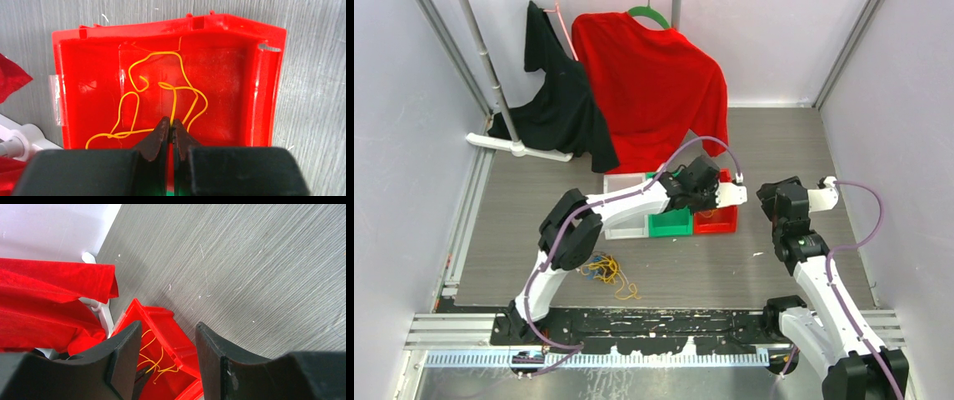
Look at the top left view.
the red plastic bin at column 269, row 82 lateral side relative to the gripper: right
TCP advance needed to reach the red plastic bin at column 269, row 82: 12 millimetres
